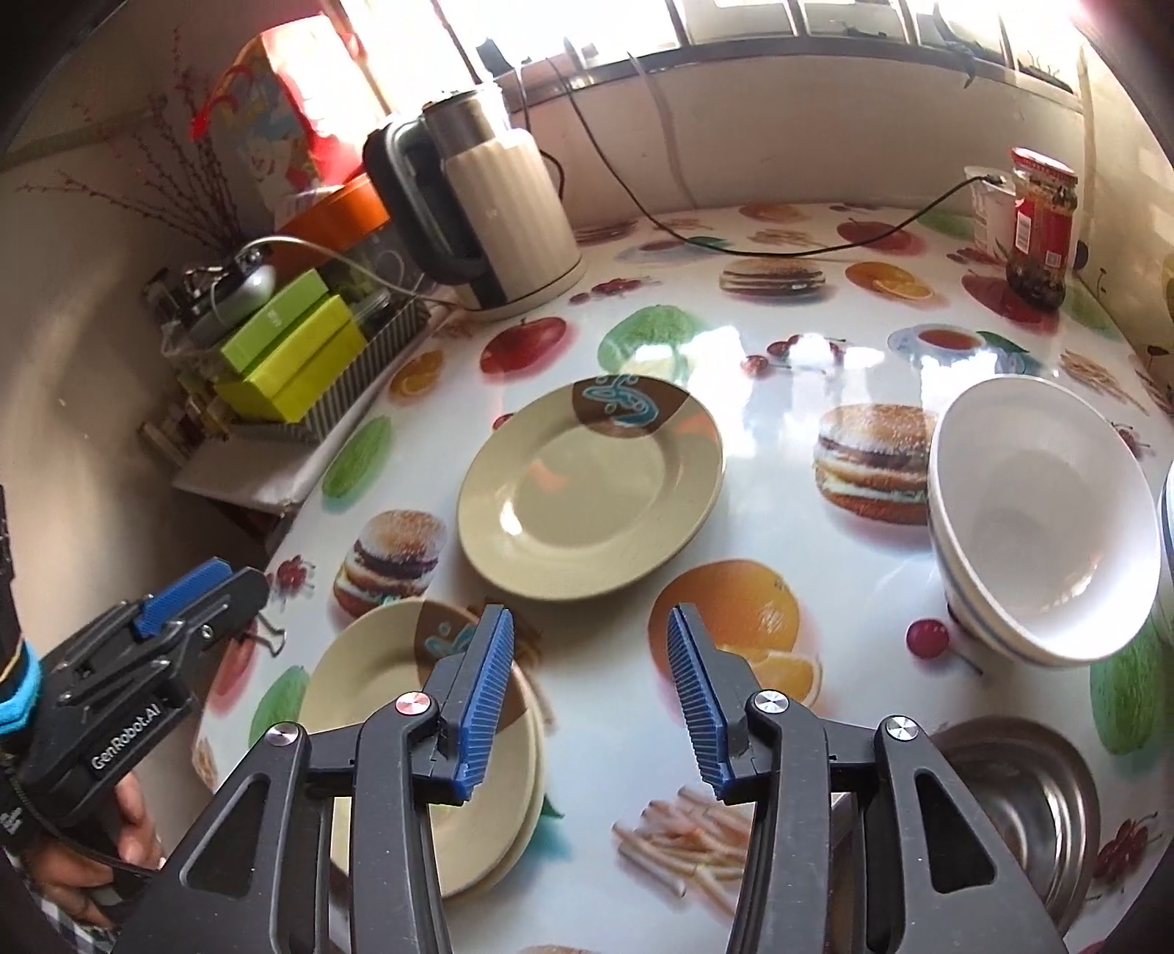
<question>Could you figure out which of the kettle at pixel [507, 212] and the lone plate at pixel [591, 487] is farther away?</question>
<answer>the kettle</answer>
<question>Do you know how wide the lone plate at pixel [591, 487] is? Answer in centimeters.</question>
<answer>14.5 centimeters</answer>
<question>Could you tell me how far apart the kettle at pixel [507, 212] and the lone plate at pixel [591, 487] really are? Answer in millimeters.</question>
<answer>287 millimeters</answer>
